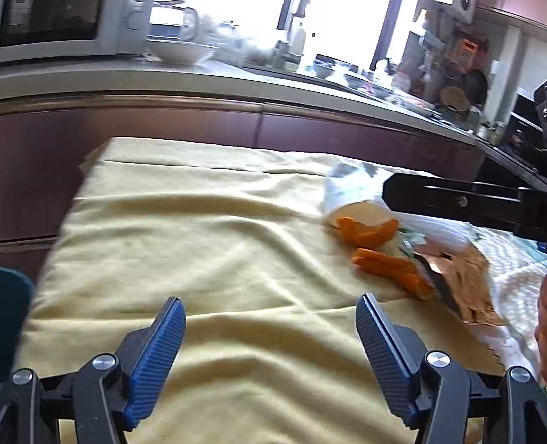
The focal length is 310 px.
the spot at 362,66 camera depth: 162.2 centimeters
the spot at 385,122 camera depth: 92.9 centimeters
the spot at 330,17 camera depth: 133.1 centimeters
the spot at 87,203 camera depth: 24.8 centimeters
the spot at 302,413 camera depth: 14.7 centimeters
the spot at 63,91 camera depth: 42.3 centimeters
